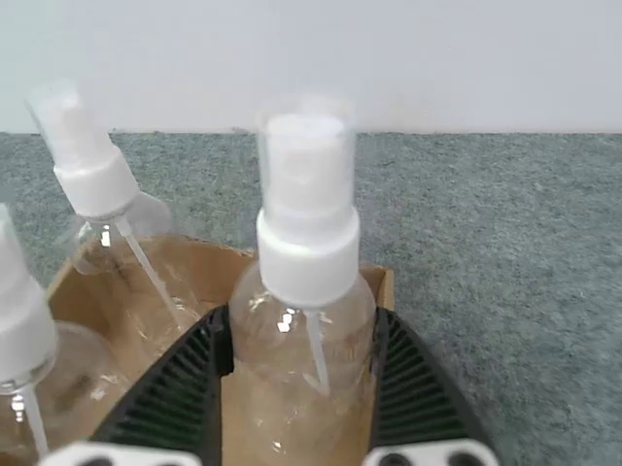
Operator: Estimate how far from the lens the surface at column 42, row 297 is. Use inches.
Robot: 4.5 inches
Operator: Distance from camera to the surface at column 534, row 262: does it exceed 5 inches? True or false?
Robot: true
Operator: Compute the depth of the surface at column 397, row 430 in camera coordinates. Use inches.
Robot: 3.3 inches
Operator: Estimate, in the real 3D scene, the distance from the surface at column 534, row 262 to the surface at column 574, row 103. Use inches.
Robot: 6.6 inches
Operator: How far would I have to move to get from the surface at column 201, row 163 to the surface at column 397, row 430 in a straight line? Use inches.
Robot: 12.4 inches
Operator: How far does the surface at column 157, row 163 sit from the surface at column 408, row 185? Use inches.
Robot: 8.1 inches
